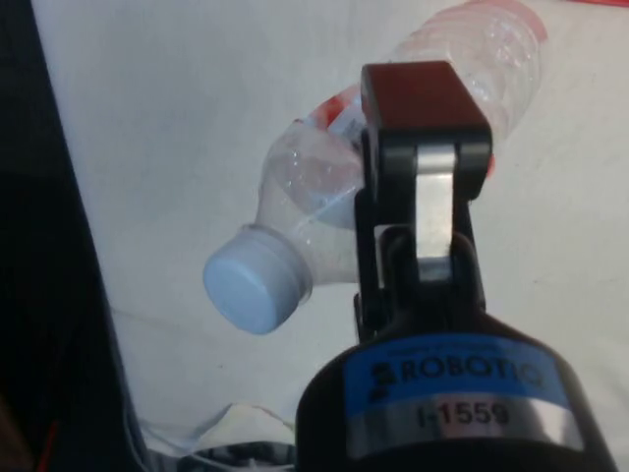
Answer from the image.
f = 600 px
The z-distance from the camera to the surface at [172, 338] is 711 mm.
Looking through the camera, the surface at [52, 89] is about 476 mm away.
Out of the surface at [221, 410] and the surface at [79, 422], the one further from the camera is the surface at [79, 422].
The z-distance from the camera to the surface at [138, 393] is 800 mm.
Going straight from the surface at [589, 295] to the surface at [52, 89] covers 557 mm.
